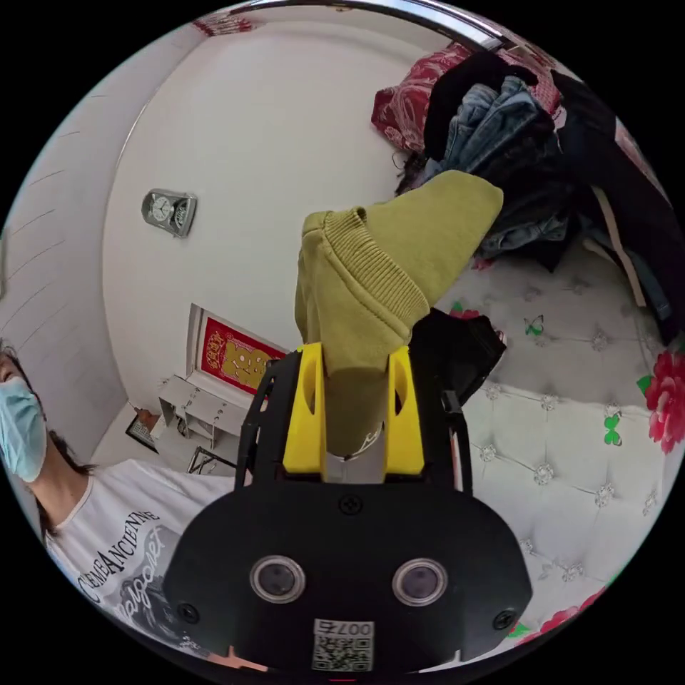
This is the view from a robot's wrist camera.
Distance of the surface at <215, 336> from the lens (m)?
Somewhere near 1.454 meters.
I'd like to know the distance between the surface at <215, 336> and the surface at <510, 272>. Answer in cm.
182.4 centimeters
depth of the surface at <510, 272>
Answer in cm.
Looks like 37.9 centimeters.
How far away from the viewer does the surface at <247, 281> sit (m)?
That's 1.126 meters.
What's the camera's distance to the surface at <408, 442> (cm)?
6.4 centimeters, roughly.
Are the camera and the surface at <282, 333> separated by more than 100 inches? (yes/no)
No.
